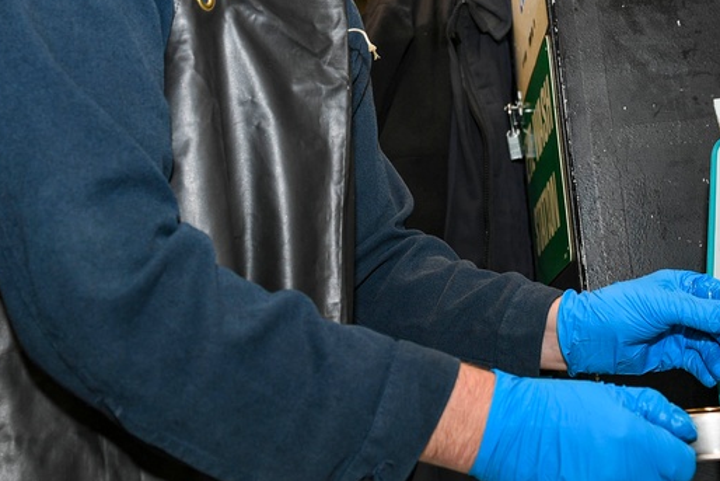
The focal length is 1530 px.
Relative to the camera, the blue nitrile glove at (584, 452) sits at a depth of 1.003 m.
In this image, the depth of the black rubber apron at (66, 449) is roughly 1.014 m.
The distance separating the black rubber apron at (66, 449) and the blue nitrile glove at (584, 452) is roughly 0.342 m.
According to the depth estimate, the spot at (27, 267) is 0.909 m from the camera.
